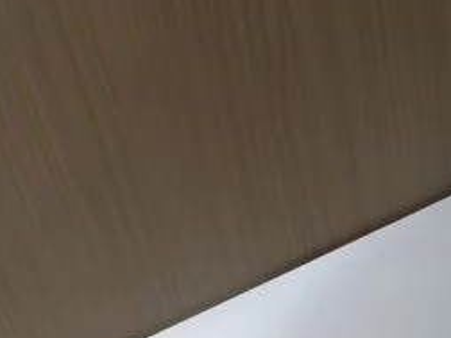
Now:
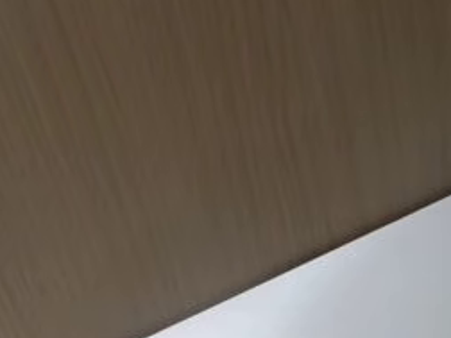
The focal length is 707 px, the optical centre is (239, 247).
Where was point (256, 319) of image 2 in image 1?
[257, 318]
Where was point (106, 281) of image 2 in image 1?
[107, 281]
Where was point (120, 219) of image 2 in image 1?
[121, 218]
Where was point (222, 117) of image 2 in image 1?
[223, 116]
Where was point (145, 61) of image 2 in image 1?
[146, 61]
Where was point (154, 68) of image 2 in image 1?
[155, 68]
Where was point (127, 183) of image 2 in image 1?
[128, 182]
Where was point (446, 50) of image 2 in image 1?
[447, 51]
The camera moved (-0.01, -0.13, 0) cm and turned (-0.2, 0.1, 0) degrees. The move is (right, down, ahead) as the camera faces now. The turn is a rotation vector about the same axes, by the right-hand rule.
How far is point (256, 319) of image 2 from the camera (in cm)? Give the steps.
Match in image 1: (257, 318)
Lens distortion: small
Without the rotation = (257, 318) rotated by (0.2, -0.1, 0) degrees = (256, 316)
Disparity in y = 316 - 319 = -3 px, too small to triangulate
Estimated depth ~ 40.8 cm
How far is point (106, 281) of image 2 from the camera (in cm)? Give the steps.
Match in image 1: (107, 281)
Lens distortion: small
Without the rotation = (107, 281) rotated by (0.2, -0.1, 0) degrees = (106, 279)
Disparity in y = 279 - 281 = -2 px, too small to triangulate
Estimated depth ~ 39.4 cm
